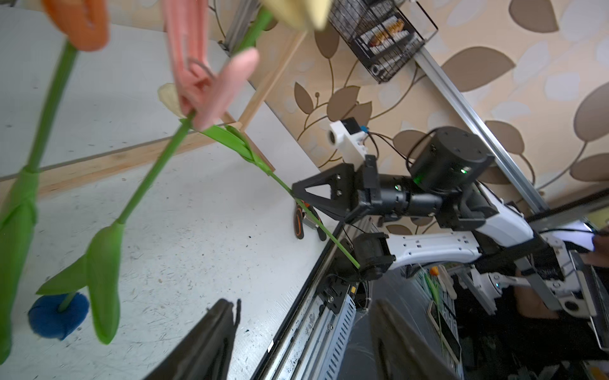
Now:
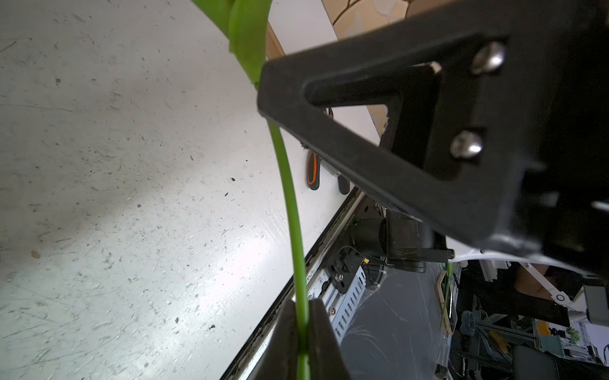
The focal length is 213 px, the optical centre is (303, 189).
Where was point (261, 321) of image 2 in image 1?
[278, 336]
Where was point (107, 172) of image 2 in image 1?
[187, 238]
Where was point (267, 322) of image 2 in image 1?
[282, 336]
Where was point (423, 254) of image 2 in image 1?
[378, 260]
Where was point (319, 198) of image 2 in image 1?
[306, 245]
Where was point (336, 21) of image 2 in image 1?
[299, 137]
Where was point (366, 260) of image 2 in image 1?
[353, 290]
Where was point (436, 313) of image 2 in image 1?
[435, 340]
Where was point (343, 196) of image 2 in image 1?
[323, 242]
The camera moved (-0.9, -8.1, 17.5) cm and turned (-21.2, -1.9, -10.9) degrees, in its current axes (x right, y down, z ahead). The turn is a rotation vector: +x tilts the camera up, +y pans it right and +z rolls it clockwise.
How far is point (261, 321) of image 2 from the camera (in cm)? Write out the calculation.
In image 1: (278, 336)
Lens distortion: small, but non-square pixels can throw off triangulation
Depth: about 26.6 cm
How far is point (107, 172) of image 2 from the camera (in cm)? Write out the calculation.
In image 1: (187, 238)
Lens distortion: small
Corrected for the turn = (187, 238) rotated by (21.2, 1.9, 10.9) degrees = (196, 137)
Parallax in x = 196 - 107 = 89 px
Pixels from centre = 196 - 303 = -107 px
Depth = (focal length * move right - pixels from centre * move ahead) / parallax = (213 * (-0.9) - (-107) * 17.5) / 89 = (-191.7 - (-1872.5)) / 89 = 1680.8 / 89 = 18.9 cm
